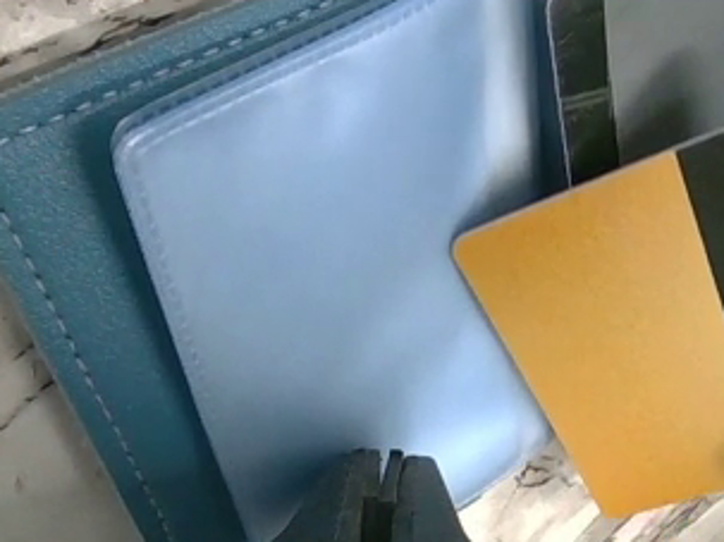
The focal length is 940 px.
The estimated depth of pixel (58, 292) from the camera is 0.11 m.
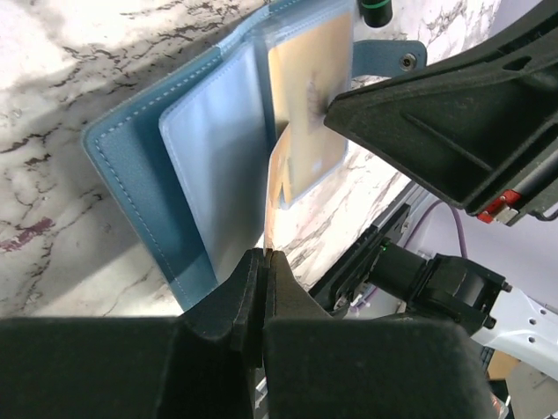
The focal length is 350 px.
The estimated depth of pixel (351, 174) from the camera is 0.30 m.
